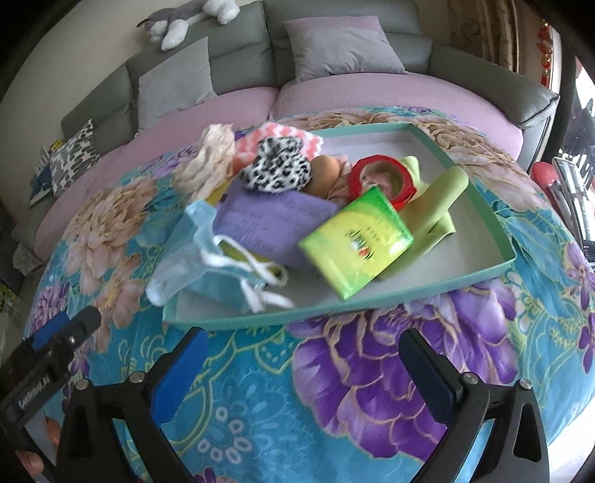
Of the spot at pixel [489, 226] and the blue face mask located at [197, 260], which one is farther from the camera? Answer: spot at pixel [489, 226]
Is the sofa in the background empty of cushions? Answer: No, there are several cushions on it.
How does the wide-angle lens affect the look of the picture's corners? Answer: The corners are darkened, with curved black edges showing at the top.
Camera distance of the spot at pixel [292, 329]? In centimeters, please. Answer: 16.3
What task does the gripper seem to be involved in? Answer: Sorting or picking up household items
